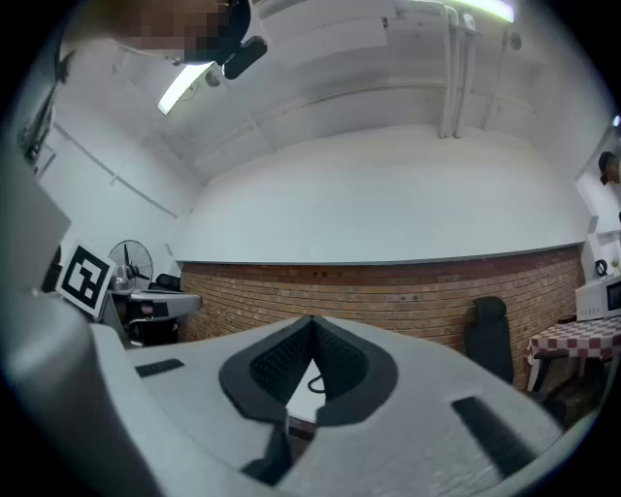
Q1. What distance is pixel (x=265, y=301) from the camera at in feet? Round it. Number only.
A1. 4

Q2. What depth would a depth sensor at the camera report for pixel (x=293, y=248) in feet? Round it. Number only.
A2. 4

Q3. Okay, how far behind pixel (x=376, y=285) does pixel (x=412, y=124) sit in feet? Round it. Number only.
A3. 1

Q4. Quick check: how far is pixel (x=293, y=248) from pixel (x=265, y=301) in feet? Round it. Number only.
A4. 2

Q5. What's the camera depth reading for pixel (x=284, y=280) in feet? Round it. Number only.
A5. 4

